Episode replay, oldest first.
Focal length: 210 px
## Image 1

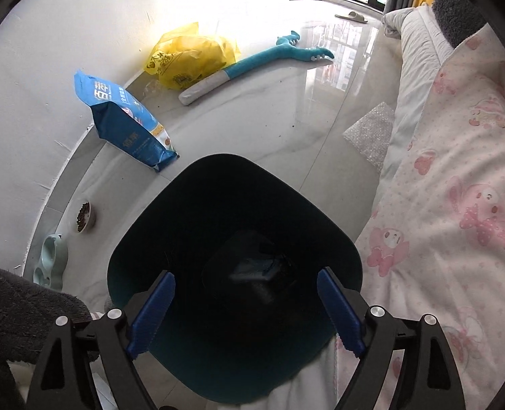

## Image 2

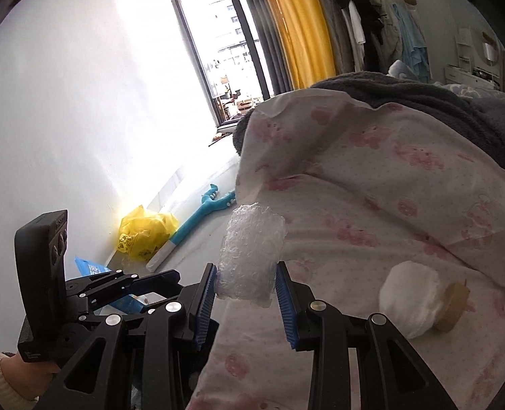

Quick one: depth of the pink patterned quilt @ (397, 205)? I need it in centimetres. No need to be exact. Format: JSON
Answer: {"value_cm": 22}
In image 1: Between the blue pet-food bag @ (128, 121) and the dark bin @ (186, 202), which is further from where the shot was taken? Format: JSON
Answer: {"value": "blue pet-food bag"}
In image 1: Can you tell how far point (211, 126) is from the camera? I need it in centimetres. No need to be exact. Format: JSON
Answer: {"value_cm": 58}
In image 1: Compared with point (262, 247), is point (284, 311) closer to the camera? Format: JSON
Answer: {"value": true}
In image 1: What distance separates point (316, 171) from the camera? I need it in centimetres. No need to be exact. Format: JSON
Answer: {"value_cm": 51}
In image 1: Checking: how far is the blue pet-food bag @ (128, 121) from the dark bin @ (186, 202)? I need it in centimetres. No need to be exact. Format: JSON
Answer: {"value_cm": 30}
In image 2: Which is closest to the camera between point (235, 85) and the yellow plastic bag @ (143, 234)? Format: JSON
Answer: {"value": "yellow plastic bag @ (143, 234)"}
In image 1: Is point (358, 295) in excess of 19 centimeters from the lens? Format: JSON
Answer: {"value": false}
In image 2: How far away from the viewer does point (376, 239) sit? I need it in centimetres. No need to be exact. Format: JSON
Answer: {"value_cm": 21}
